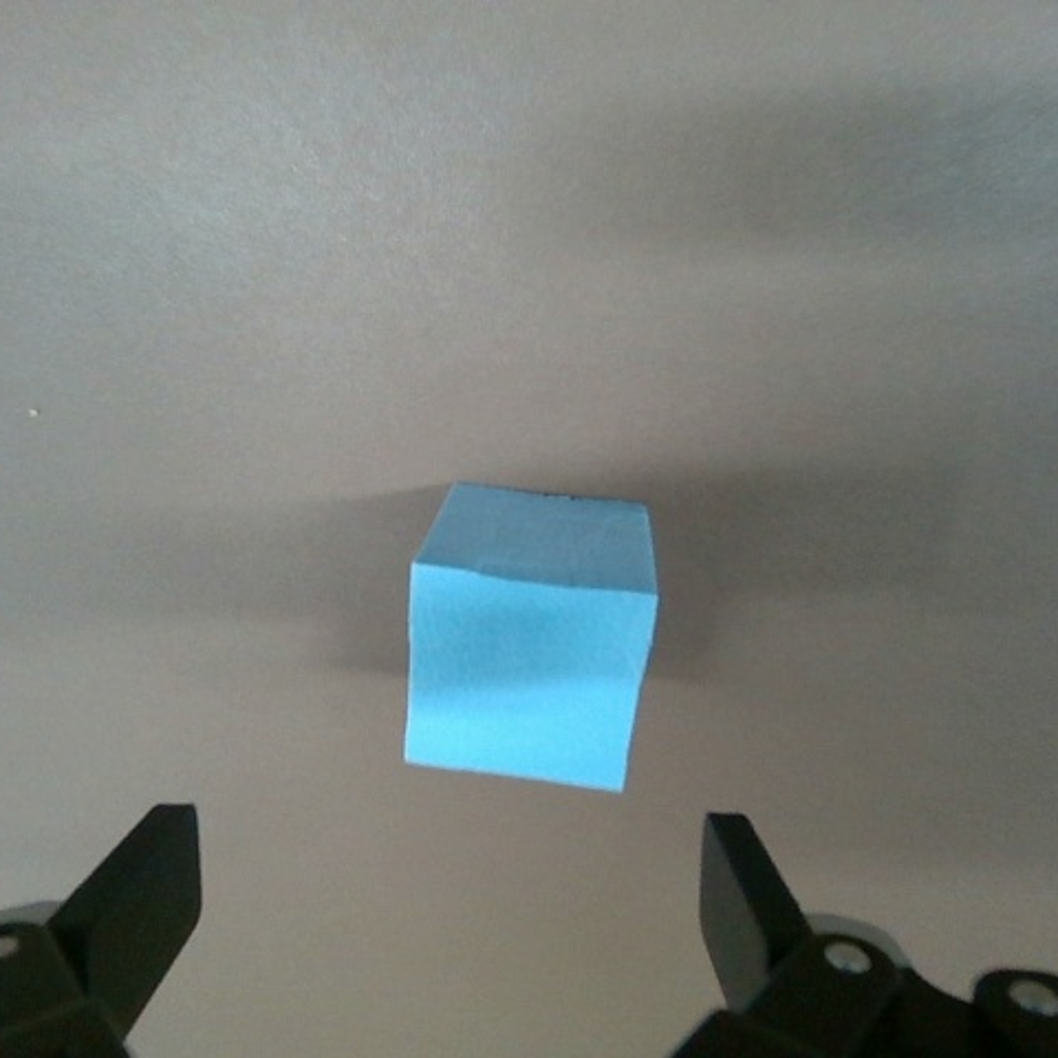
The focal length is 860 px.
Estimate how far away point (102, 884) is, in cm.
12.1
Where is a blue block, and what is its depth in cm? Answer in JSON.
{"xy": [534, 596], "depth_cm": 20.6}
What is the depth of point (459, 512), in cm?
23.4
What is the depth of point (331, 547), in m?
0.265
